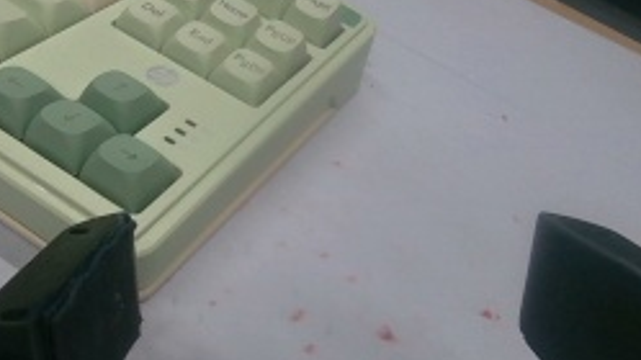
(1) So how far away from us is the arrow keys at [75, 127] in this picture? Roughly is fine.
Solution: About 0.14 m
